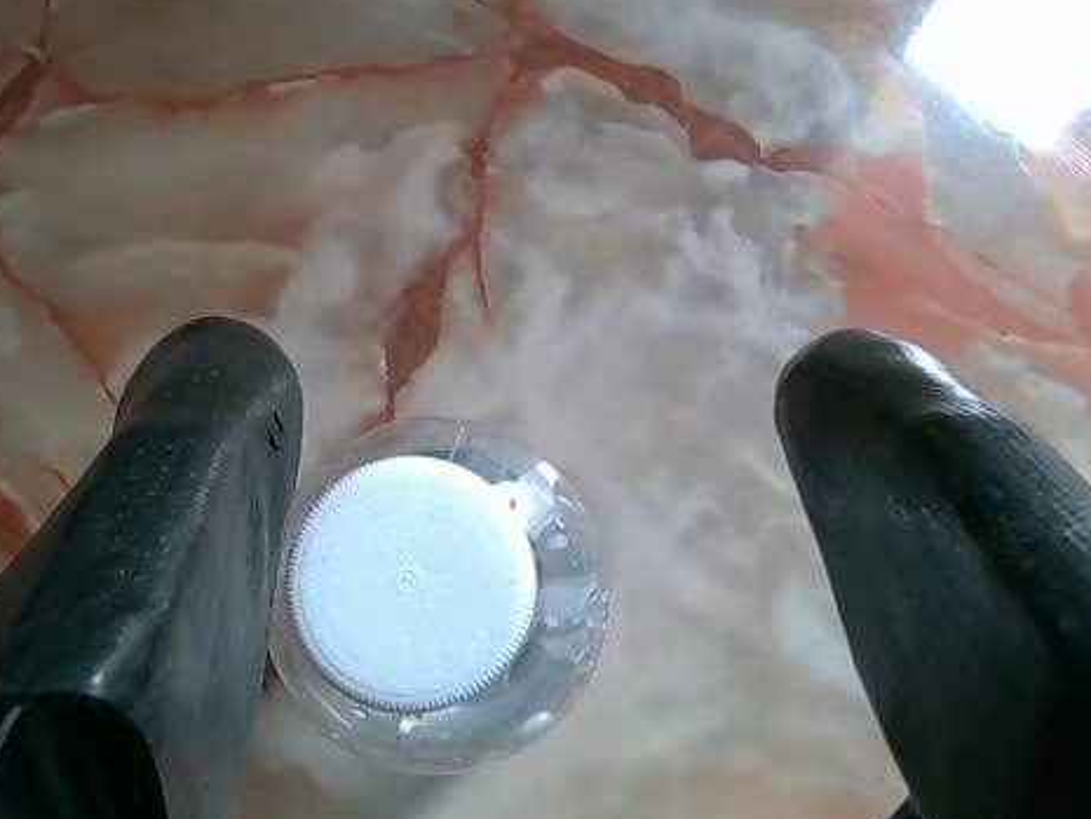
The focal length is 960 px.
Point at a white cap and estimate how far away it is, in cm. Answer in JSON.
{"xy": [411, 566], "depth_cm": 10.5}
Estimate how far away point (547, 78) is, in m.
0.280
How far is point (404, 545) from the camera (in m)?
0.105
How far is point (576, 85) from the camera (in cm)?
27.9
